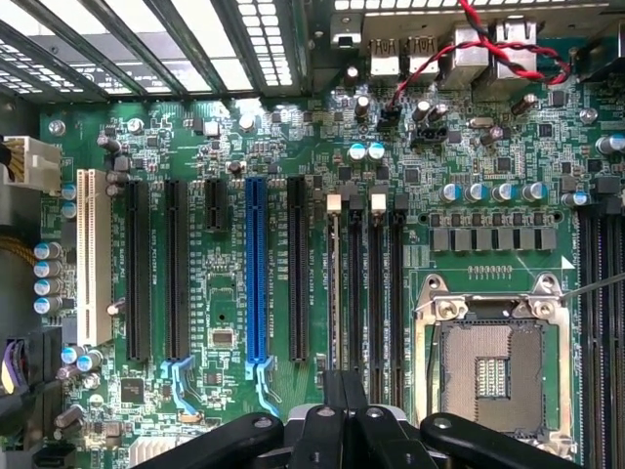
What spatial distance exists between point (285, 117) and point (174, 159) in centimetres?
6.2

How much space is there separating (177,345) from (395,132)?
151 millimetres

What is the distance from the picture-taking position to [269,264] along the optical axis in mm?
196

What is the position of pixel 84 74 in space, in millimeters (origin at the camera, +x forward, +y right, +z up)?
(172, -103, 74)

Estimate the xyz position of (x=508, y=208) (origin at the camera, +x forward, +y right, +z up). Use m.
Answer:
(0.191, 0.098, 0.015)

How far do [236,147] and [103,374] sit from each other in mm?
137

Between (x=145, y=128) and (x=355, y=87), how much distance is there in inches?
4.38

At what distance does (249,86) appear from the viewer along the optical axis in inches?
7.34

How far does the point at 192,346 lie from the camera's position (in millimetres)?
197

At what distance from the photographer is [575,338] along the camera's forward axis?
0.621ft

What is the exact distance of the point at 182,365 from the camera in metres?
0.185

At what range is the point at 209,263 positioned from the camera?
197mm

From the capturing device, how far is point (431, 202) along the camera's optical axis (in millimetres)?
193

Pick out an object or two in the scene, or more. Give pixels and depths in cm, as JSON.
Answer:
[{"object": "motherboard", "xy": [225, 322], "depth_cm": 19.7}, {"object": "processor socket", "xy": [492, 377], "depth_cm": 19.0}]

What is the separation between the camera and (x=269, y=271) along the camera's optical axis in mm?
196
